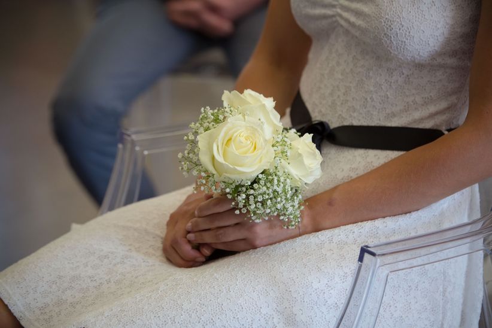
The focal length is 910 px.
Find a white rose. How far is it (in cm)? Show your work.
Location: (236, 149)
Endpoints: (198, 153), (271, 146)
Size in the image = sqrt((271 - 198)^2 + (153 - 146)^2) = 73 px
True size: about 9.2 cm
Distance = focal length * true size / size in the image = 910 * 9.2 / 73 = 114.7 cm
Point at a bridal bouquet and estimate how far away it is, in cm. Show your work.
Location: (251, 157)
Endpoints: (199, 117), (301, 197)
Size in the image = sqrt((301 - 199)^2 + (197 - 117)^2) = 130 px
True size: about 16.7 cm
Distance = focal length * true size / size in the image = 910 * 16.7 / 130 = 116.9 cm
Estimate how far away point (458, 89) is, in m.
1.306
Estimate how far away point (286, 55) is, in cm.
155.6
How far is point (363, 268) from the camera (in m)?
1.107
